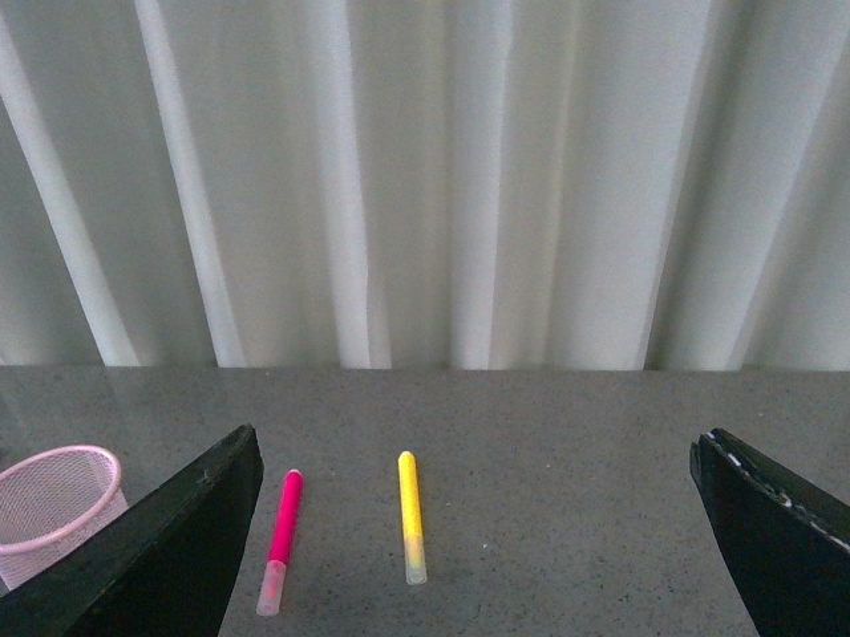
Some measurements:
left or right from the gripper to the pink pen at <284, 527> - left
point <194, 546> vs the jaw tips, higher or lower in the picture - lower
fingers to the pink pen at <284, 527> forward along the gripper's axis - 21.0 cm
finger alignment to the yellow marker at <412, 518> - left: 2.0 cm, down: 28.3 cm
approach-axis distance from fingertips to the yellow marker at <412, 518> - 21.9 cm
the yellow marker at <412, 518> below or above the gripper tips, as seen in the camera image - below
